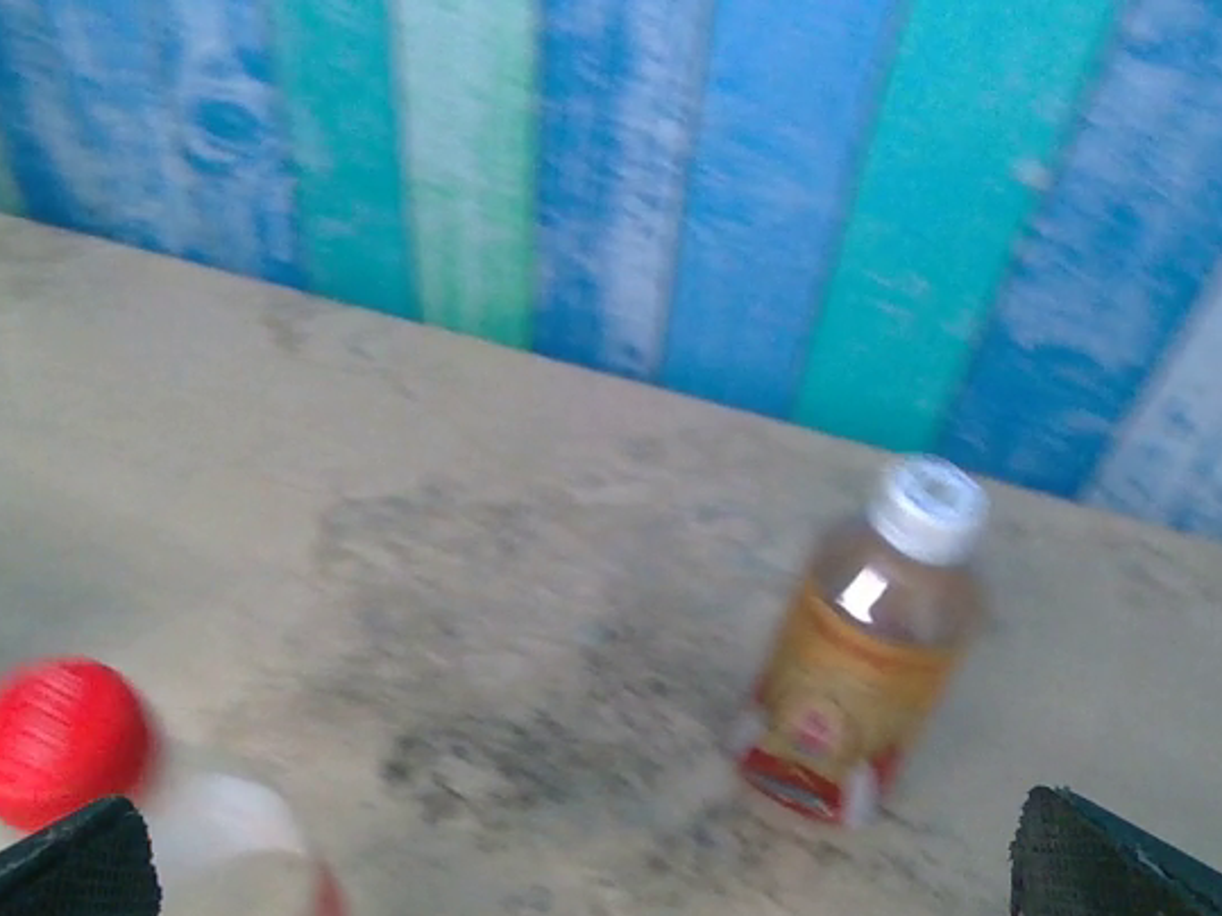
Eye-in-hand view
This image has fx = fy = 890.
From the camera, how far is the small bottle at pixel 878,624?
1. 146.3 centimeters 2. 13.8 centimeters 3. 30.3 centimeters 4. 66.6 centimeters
3
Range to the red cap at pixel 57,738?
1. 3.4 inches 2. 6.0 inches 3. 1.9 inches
2
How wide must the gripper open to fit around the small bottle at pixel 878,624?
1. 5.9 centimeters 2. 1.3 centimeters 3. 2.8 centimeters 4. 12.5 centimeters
1
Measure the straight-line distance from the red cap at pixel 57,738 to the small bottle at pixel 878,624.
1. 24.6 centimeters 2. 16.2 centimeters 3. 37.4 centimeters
1
